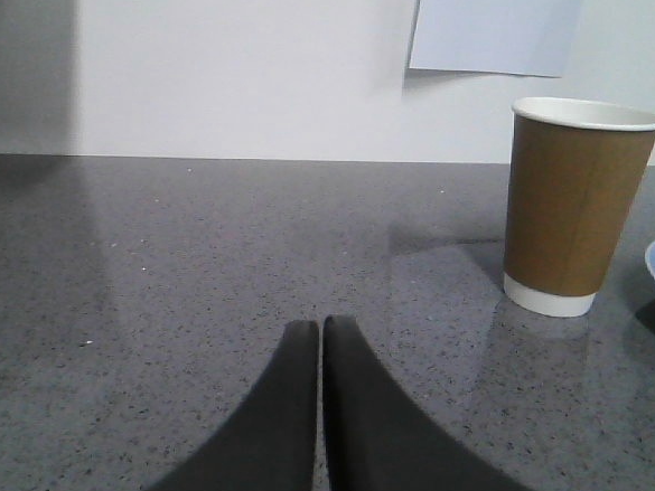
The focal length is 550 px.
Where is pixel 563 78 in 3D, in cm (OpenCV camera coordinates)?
(29.3, -20.7, 68.6)

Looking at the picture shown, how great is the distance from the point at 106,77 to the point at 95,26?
57mm

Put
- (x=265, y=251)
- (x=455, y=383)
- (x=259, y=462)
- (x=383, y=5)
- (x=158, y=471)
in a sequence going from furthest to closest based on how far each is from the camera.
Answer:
(x=383, y=5) → (x=265, y=251) → (x=455, y=383) → (x=158, y=471) → (x=259, y=462)

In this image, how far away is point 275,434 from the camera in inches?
2.97

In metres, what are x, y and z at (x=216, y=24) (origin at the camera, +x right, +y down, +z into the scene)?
(-0.127, -0.254, 0.621)

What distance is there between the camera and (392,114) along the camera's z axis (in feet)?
2.254

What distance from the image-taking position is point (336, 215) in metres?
0.530

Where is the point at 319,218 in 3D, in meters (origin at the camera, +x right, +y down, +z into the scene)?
(-0.007, -0.025, 0.521)

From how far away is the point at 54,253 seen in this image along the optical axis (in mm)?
422

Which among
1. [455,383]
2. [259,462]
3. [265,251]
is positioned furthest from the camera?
[265,251]

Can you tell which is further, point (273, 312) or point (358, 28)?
point (358, 28)

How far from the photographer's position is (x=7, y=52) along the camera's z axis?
23.87 inches

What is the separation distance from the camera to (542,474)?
0.255m

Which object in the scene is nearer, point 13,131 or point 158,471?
point 158,471

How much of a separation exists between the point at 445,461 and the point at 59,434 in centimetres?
24.0

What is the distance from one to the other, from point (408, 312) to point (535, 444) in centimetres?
12.1

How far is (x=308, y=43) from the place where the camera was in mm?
641

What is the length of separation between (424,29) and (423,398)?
1.554 feet

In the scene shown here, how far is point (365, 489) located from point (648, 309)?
0.398 metres

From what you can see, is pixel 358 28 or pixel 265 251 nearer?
pixel 265 251

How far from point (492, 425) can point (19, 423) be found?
0.740 feet

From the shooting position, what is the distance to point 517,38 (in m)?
0.653

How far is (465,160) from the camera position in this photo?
2.370 ft
